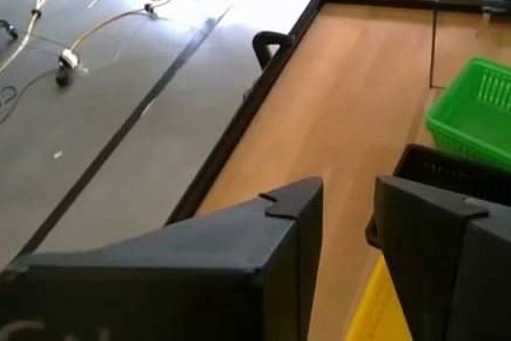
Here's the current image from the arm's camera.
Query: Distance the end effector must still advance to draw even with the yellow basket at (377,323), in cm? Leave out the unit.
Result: 15.6
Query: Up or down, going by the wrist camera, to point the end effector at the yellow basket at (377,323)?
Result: down
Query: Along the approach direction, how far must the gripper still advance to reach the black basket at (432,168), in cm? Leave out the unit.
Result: 26.1
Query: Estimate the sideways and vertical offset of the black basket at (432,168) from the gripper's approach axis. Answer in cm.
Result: 11.4 to the right, 11.4 down
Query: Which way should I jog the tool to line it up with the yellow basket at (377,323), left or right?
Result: right
